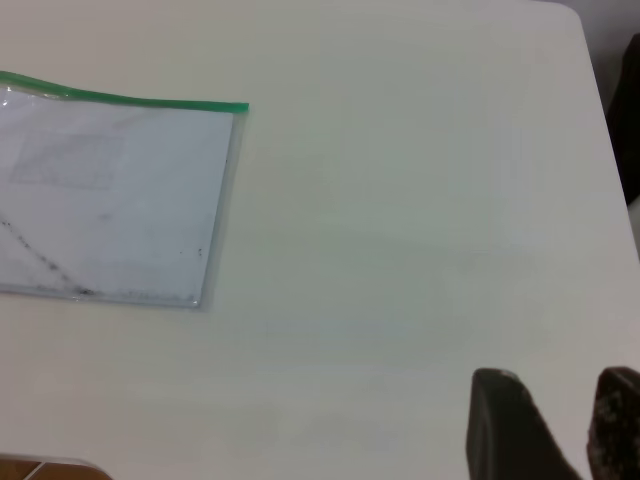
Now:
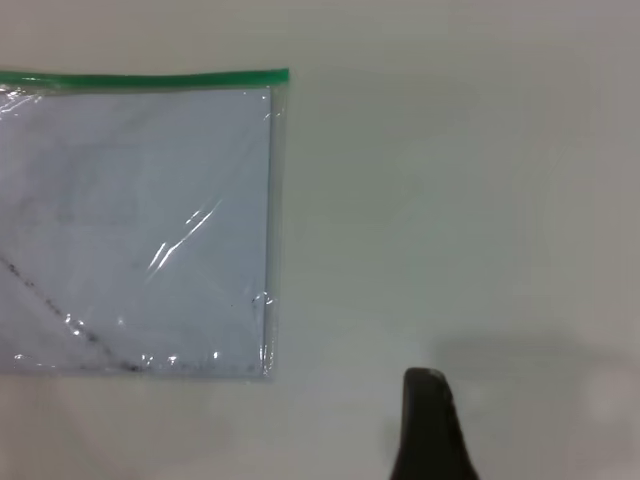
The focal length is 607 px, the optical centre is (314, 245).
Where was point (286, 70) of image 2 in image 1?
[247, 104]
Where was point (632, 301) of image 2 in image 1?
[493, 272]
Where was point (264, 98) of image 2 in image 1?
[227, 119]
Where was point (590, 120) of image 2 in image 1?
[463, 158]
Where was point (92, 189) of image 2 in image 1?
[77, 162]
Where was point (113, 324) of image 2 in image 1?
[74, 258]
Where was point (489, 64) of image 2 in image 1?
[394, 118]
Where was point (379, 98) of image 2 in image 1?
[314, 129]
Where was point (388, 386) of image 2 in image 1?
[303, 319]
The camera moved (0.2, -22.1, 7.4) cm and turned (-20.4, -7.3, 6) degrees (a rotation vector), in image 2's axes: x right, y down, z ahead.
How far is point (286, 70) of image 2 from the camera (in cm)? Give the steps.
Match in image 1: (247, 104)
Lens distortion: small
Without the rotation = (247, 104) rotated by (20.4, 7.3, -6) degrees = (292, -148)
Disparity in y = -148 - 70 = -218 px
Pixels from centre = -148 - 245 = -393 px
Depth = (focal length × move down - pixels from centre × move ahead) / disparity = (607 × (-22.1) - (-393) × 7.4) / (-218) = (-13414.7 - (-2908.2)) / (-218) = -10506.5 / (-218) = 48.2 cm
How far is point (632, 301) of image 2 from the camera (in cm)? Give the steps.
Match in image 1: (493, 272)
Lens distortion: small
Without the rotation = (493, 272) rotated by (20.4, 7.3, -6) degrees = (585, 19)
Disparity in y = 19 - 301 = -282 px
Pixels from centre = 19 - 245 = -226 px
Depth = (focal length × move down - pixels from centre × move ahead) / disparity = (607 × (-22.1) - (-226) × 7.4) / (-282) = (-13414.7 - (-1672.4)) / (-282) = -11742.3 / (-282) = 41.6 cm
